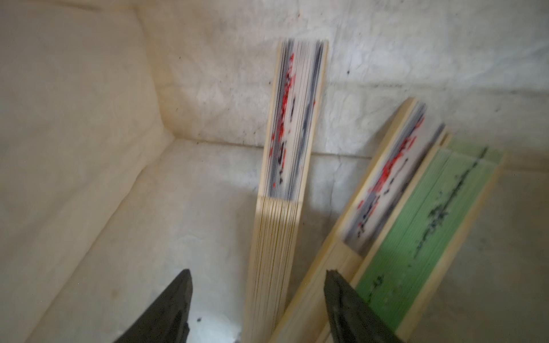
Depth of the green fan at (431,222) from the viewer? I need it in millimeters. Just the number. 110
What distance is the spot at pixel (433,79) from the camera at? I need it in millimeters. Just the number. 124
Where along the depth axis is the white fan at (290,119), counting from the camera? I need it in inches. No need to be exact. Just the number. 5
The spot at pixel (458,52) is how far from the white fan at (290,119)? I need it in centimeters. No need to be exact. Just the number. 10
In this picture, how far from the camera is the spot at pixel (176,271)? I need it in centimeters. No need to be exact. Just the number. 15
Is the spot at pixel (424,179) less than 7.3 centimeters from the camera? no
